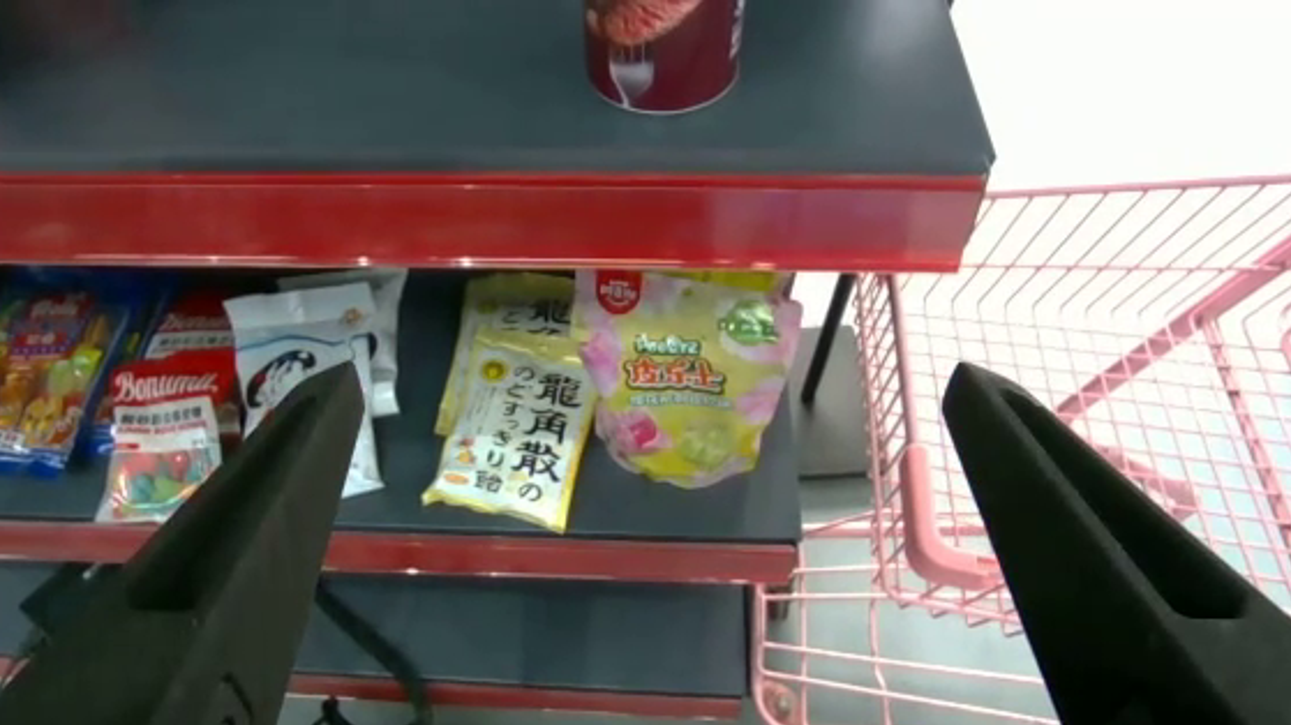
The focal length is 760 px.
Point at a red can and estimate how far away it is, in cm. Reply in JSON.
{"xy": [663, 42], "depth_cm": 28.0}
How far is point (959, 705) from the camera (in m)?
1.016
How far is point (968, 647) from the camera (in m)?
1.037
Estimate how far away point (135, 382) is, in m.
0.737
